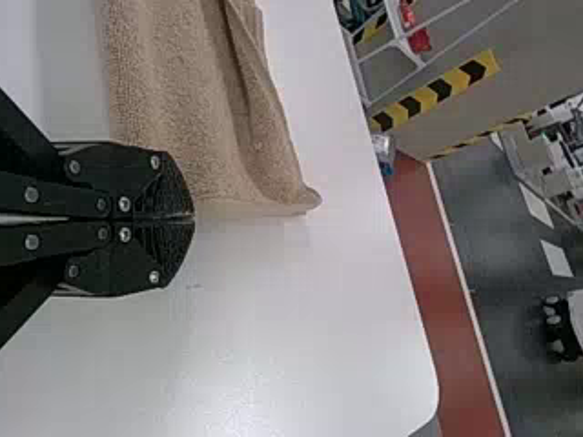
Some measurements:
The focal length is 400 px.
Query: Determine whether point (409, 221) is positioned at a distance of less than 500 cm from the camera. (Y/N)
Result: Y
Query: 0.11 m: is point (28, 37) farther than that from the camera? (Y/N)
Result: Y
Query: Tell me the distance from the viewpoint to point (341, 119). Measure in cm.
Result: The depth is 44 cm.
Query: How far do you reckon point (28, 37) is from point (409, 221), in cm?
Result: approx 235 cm
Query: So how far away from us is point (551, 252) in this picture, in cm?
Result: About 587 cm from the camera.
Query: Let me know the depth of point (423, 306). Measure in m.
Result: 2.14 m from the camera.
